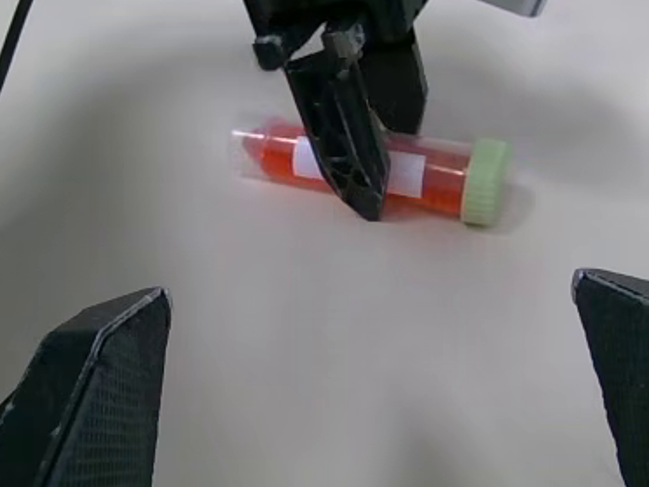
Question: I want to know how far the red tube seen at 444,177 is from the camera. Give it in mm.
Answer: 266 millimeters

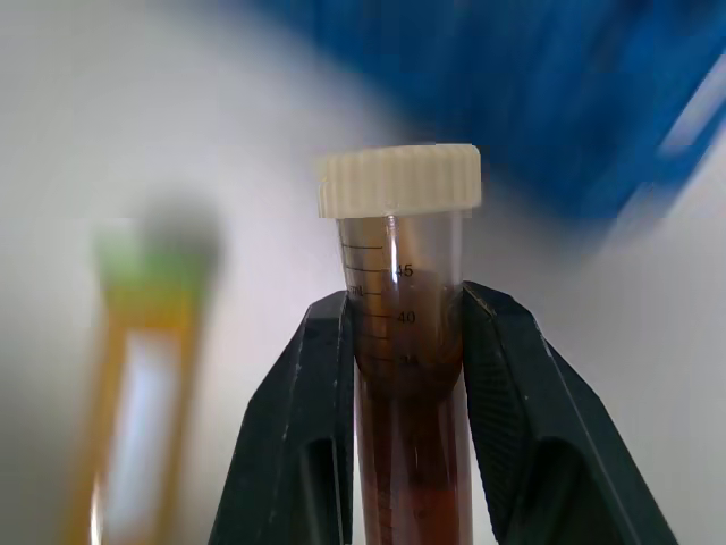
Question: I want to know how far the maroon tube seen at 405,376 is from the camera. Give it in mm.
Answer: 85 millimeters

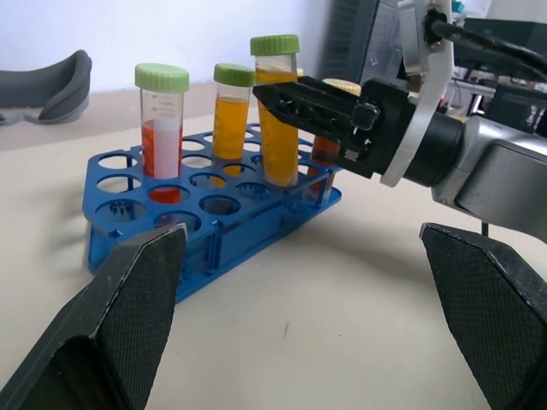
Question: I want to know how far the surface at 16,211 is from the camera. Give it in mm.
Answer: 261 millimeters

